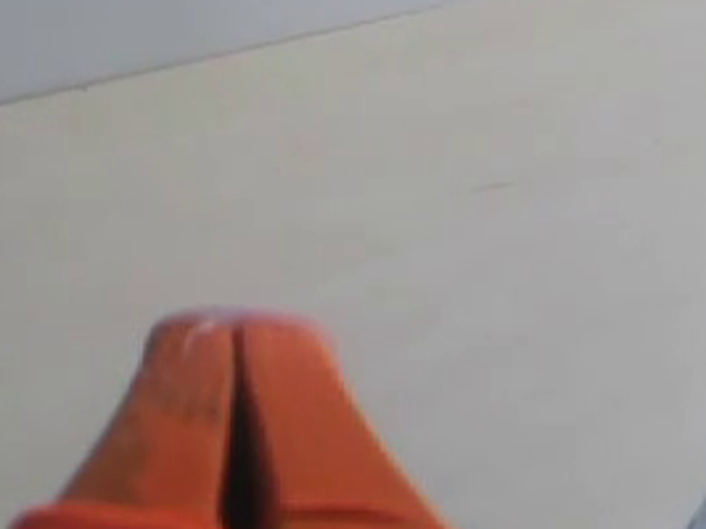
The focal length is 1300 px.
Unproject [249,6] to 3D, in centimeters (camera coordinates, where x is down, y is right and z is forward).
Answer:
(-14.6, -5.8, 72.7)

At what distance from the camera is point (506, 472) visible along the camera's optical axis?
0.58 m

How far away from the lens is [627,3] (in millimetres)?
864

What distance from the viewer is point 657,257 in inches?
27.29

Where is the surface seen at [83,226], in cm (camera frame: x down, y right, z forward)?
(-1.8, -13.1, 62.9)

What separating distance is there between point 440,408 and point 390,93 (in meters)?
0.23

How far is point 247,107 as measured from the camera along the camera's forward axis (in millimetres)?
723

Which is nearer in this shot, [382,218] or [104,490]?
[104,490]

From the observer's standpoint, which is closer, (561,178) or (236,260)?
(236,260)

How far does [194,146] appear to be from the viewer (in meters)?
0.69

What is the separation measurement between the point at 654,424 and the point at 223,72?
0.988 feet

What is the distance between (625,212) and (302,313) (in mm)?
201

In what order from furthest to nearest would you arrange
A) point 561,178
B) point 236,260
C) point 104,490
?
point 561,178 > point 236,260 > point 104,490

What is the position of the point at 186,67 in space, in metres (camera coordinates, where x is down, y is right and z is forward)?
(-0.112, -0.095, 0.734)

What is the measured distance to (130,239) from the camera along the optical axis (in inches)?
24.80

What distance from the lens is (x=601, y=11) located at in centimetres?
85.3

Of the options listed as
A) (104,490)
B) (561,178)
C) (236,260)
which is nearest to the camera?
(104,490)

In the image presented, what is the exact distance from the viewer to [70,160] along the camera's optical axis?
0.66 meters

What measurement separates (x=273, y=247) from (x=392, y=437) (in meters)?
0.12

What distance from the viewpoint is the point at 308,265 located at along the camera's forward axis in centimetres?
64.1

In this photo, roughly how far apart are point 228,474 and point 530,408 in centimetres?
51.3

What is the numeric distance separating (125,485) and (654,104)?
2.411 feet
